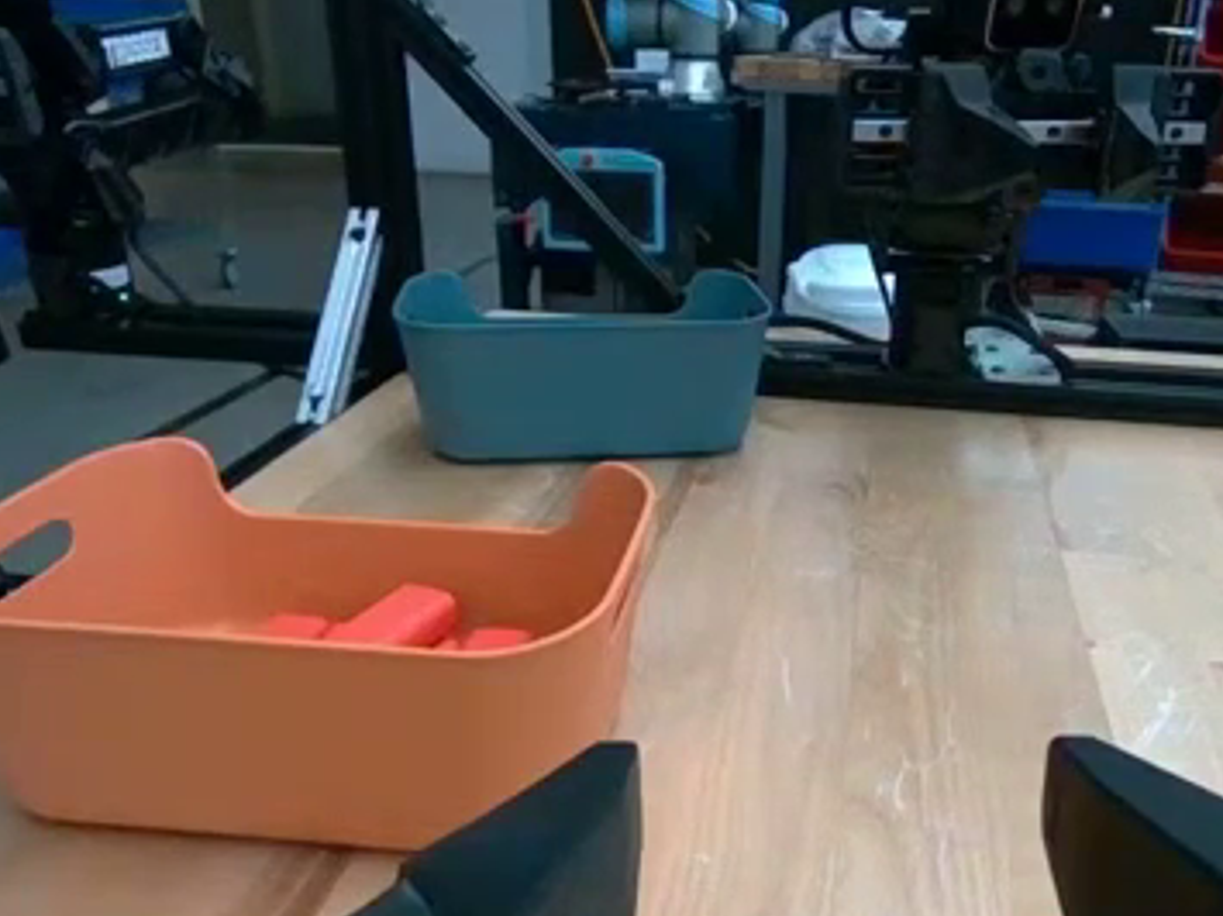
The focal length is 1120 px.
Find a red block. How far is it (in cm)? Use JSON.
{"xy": [411, 618], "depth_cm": 39.0}
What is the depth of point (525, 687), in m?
0.286
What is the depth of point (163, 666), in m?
0.286
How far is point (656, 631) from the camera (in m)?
0.451
